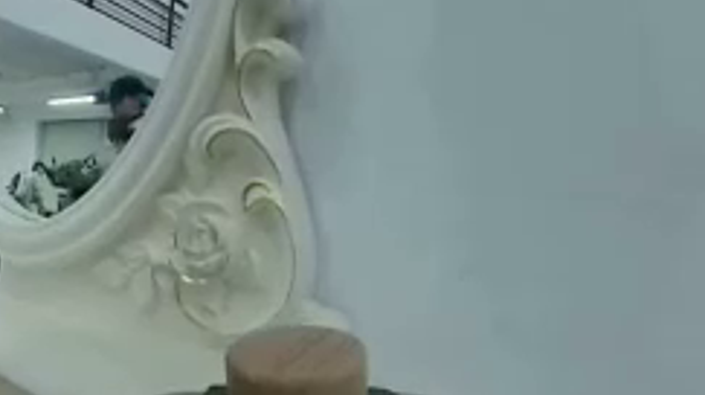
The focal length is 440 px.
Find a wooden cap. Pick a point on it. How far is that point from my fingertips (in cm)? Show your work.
Where the fingertips would meet: at (270, 380), depth ≈ 10.7 cm
Wooden cap: at (294, 384), depth ≈ 8.6 cm
Ahead = object depth − fingertip depth = 8.6 − 10.7 = -2.1 cm
Right of the fingertips ≈ 0.6 cm
Down from the fingertips ≈ -0.9 cm
Total distance = √(ahead² + right² + down²) = √((-2.1)² + 0.6² + (-0.9)²) = 2.4 cm
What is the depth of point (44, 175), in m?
0.49
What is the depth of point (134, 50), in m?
0.47
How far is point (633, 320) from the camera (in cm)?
29.0
